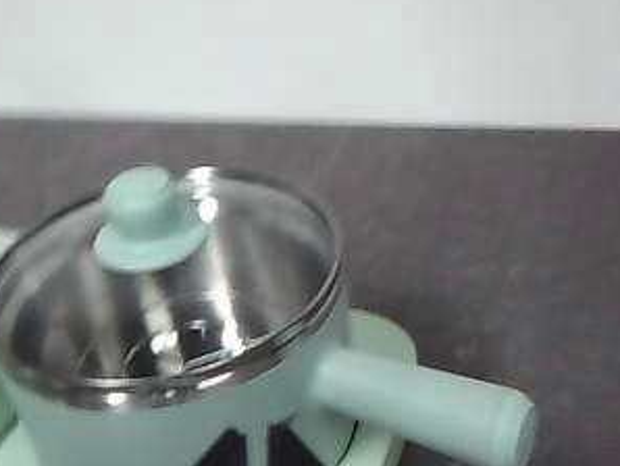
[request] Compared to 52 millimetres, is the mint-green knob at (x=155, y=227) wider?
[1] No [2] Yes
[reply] [1]
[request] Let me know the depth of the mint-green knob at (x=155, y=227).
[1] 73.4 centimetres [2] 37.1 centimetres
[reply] [2]
